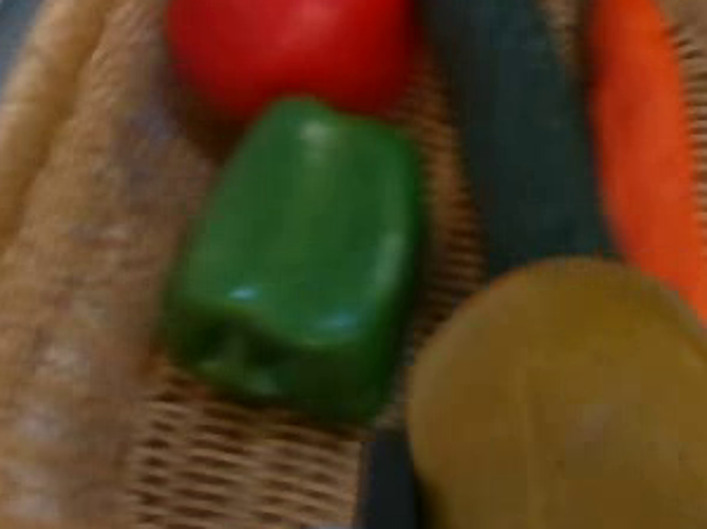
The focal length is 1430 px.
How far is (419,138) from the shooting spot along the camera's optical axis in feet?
1.492

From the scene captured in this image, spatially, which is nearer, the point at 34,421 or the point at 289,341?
the point at 289,341

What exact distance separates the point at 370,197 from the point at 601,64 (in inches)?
4.08

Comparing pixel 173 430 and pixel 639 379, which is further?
pixel 173 430

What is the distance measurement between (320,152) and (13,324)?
9.7cm

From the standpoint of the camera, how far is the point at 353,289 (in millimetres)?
365

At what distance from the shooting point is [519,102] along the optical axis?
379 millimetres

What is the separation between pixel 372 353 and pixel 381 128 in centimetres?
6.7

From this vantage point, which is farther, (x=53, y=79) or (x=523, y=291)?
(x=53, y=79)

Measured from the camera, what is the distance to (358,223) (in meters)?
0.375

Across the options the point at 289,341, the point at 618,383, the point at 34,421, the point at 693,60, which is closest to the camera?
the point at 618,383

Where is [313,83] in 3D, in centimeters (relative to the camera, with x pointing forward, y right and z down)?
(41.2, -1.2, -5.2)

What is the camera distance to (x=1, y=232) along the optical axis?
386mm

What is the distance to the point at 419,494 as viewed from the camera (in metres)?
0.168

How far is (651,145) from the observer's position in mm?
413

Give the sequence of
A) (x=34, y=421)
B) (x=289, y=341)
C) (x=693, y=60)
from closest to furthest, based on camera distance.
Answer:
(x=289, y=341) → (x=34, y=421) → (x=693, y=60)

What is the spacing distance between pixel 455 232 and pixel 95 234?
0.108 meters

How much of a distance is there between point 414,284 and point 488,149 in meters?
0.041

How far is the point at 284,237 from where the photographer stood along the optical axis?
0.371 metres

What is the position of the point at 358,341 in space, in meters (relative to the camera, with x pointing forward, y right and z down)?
(0.363, 0.001, 0.020)

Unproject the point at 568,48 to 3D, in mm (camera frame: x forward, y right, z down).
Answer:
(463, 70, -70)

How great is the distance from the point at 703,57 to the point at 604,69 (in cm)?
4.7

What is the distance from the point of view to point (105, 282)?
0.424m
